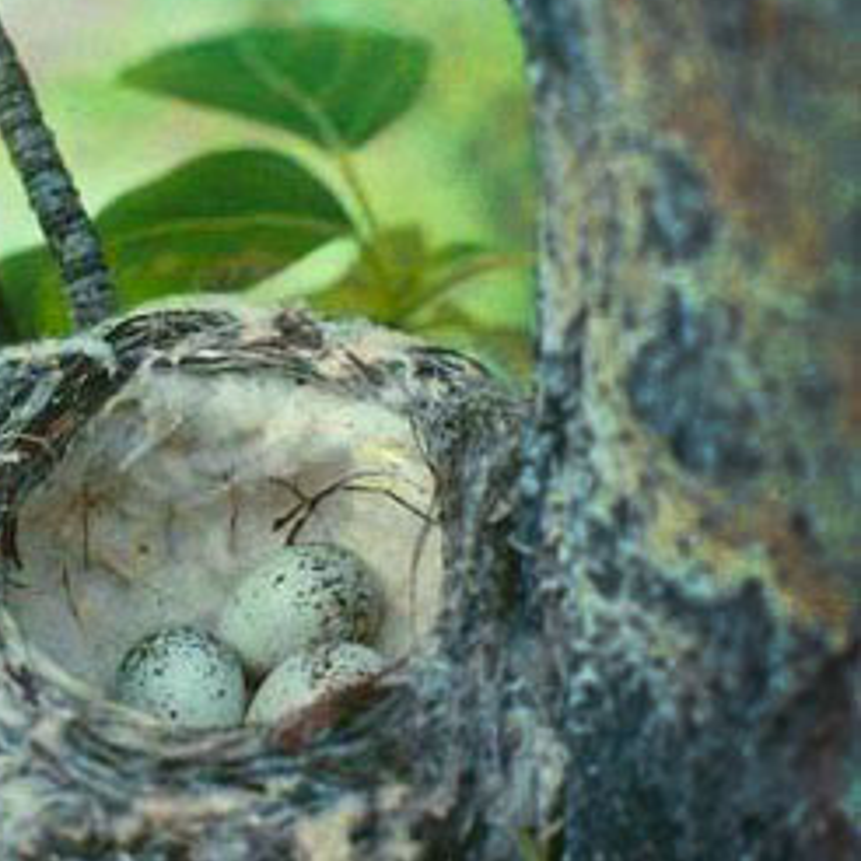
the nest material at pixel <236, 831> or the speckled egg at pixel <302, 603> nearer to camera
Pretty sure it's the nest material.
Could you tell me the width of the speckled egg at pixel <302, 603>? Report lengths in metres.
0.012 metres
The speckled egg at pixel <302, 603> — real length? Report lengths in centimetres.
Roughly 1.9 centimetres.
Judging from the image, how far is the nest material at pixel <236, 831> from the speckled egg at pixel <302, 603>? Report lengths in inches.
About 3.9 inches apart.
